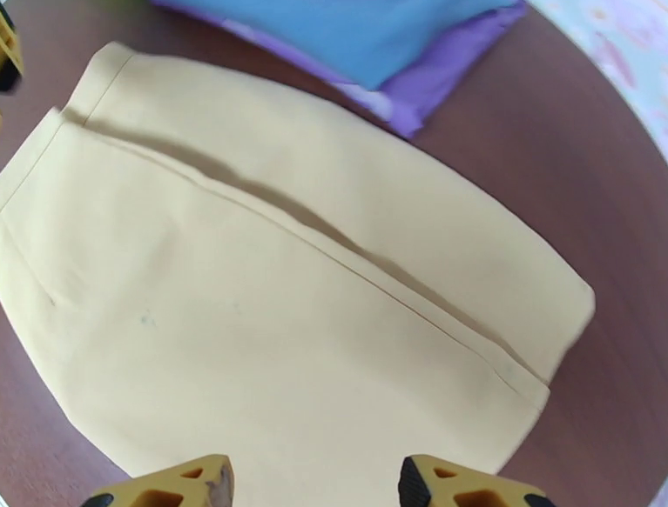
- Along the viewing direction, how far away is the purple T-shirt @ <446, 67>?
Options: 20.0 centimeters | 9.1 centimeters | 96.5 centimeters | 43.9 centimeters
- 20.0 centimeters
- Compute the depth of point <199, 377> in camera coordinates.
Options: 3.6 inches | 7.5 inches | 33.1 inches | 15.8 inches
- 7.5 inches
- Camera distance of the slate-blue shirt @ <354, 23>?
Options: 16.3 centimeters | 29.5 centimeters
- 16.3 centimeters
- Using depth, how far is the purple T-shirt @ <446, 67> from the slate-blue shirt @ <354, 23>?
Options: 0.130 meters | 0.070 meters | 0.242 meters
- 0.070 meters
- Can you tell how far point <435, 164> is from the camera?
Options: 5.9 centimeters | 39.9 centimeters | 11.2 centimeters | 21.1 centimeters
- 21.1 centimeters
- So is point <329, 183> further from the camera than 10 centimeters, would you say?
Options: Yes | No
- Yes
